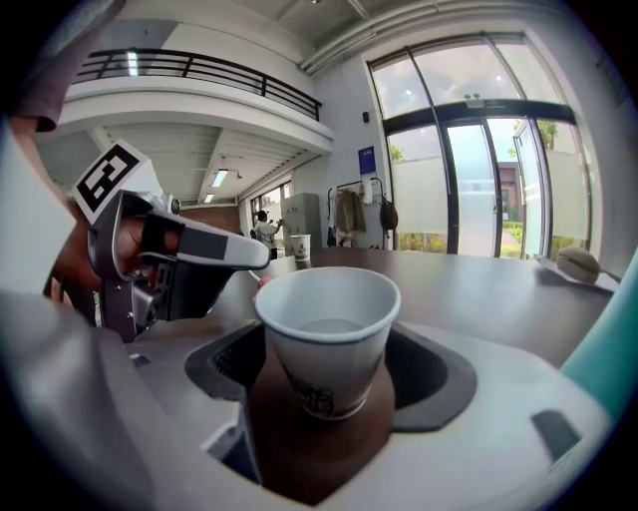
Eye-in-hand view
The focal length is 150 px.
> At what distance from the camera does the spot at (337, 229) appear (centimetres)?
247.8 centimetres.
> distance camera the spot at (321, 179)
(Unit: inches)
122.2 inches.
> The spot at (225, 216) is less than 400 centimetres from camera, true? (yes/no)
No.
